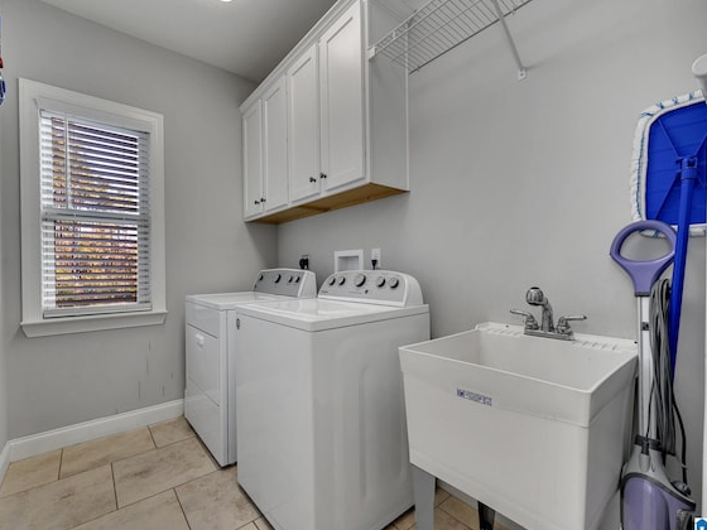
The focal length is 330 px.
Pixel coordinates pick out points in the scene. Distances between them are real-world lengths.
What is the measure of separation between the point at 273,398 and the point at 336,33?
1810 millimetres

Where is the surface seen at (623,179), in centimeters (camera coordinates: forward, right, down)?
(113, 88, -28)

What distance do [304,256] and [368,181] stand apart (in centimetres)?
110

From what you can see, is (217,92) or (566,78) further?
(217,92)

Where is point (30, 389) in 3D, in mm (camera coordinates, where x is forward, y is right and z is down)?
(1875, -1943, 748)

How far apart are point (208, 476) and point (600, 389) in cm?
183

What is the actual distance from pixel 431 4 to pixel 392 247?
1115mm

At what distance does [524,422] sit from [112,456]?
2.25 metres

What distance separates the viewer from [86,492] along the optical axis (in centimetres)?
155

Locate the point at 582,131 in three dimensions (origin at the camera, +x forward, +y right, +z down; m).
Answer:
(1.21, 0.81, -0.47)

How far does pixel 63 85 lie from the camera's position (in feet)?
6.52

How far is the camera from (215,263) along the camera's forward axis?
260 cm

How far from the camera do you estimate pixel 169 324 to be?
2374 mm

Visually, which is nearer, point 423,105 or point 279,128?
point 423,105

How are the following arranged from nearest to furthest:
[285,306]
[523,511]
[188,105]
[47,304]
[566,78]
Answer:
[523,511] < [566,78] < [285,306] < [47,304] < [188,105]

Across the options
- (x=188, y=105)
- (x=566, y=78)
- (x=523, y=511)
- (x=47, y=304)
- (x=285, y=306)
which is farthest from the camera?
(x=188, y=105)

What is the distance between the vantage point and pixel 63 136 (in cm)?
199

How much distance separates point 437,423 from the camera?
97 cm

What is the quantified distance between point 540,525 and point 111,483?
195 cm

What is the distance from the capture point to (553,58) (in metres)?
1.28

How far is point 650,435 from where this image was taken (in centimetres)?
92

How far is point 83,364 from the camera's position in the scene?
2045mm
